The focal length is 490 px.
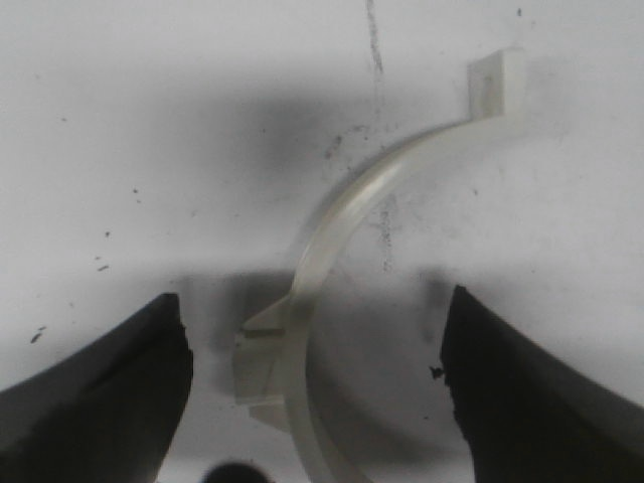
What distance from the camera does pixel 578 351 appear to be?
0.475 feet

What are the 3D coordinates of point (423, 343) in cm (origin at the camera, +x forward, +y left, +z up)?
(14.1, -2.9, -3.6)

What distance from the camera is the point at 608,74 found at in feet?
0.457

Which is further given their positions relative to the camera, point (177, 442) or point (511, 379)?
point (177, 442)

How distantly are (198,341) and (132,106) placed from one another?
0.066 metres

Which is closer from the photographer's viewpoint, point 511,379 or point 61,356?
point 511,379

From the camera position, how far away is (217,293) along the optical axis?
136 millimetres

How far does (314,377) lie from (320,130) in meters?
0.069

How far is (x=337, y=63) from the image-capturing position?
0.439ft

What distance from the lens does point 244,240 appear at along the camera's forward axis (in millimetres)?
136

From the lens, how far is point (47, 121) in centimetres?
13.0

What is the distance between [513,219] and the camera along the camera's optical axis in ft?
0.461

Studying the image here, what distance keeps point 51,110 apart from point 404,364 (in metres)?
0.118

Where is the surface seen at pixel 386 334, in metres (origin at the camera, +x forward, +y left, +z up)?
(0.140, -0.018, -0.033)

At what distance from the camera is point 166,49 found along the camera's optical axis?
13.1cm

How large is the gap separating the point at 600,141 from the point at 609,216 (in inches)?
0.85

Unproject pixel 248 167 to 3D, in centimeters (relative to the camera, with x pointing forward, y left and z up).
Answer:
(13.4, 2.0, 1.4)

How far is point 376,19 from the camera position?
134 millimetres

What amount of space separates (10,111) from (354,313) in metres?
0.106

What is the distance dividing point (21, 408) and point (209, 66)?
0.091 metres
